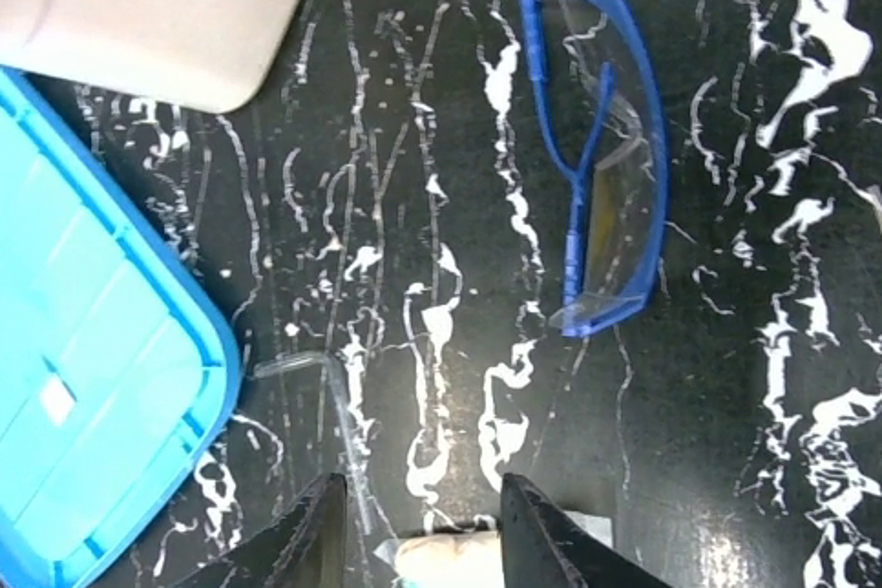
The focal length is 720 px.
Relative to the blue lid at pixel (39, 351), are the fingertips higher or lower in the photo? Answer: The fingertips are lower in the photo.
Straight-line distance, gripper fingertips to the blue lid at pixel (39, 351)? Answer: About 0.358 m straight-line.
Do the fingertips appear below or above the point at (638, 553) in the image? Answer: The fingertips appear above the point at (638, 553) in the image.
